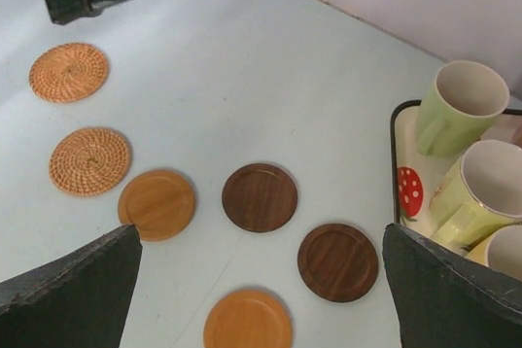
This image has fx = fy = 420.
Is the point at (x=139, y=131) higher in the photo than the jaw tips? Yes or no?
yes
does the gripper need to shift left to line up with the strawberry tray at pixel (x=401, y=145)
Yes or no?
no
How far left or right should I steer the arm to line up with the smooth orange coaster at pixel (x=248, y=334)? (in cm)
left by 1.4 centimeters
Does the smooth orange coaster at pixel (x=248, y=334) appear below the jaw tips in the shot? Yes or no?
yes
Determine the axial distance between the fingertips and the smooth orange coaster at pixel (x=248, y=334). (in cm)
7.1 centimeters
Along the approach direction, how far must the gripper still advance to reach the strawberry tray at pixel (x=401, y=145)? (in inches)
11.8 inches
